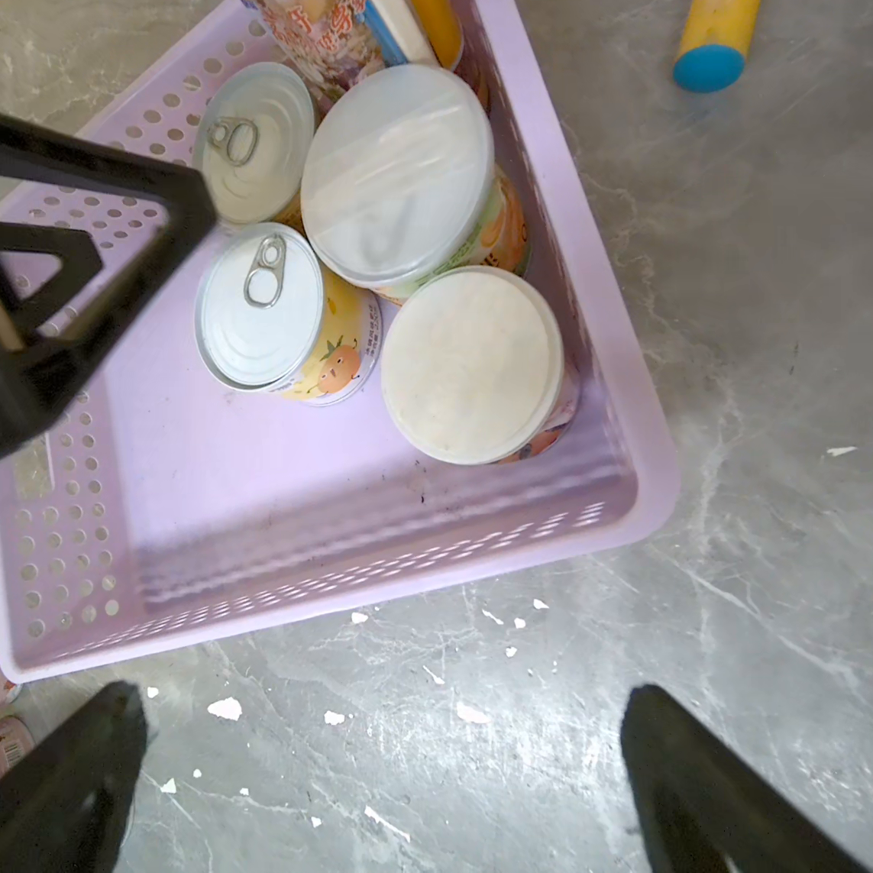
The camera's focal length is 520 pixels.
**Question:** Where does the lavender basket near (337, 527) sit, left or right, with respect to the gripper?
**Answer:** Left

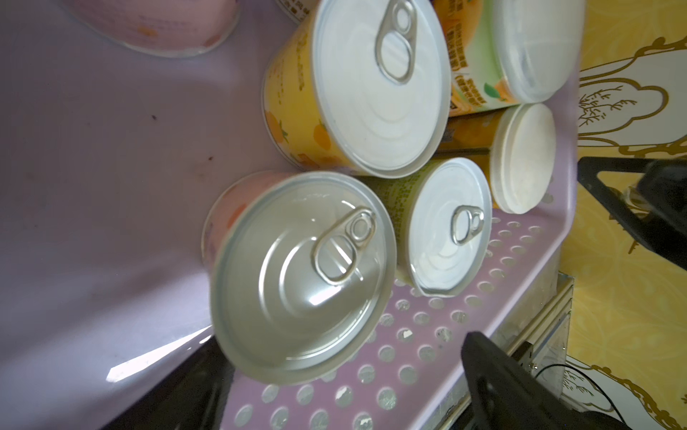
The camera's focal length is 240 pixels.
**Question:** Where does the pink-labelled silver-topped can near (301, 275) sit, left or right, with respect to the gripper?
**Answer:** Left

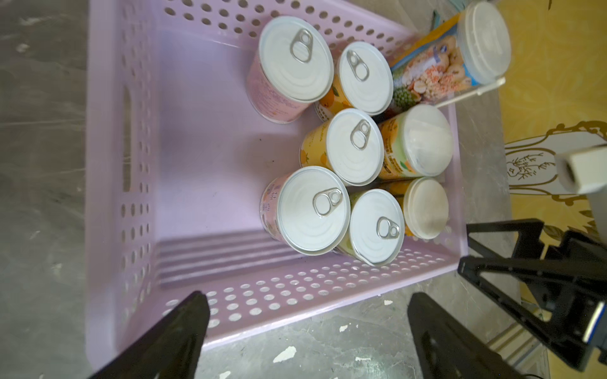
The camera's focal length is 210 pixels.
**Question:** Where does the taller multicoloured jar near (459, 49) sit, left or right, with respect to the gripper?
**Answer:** Right

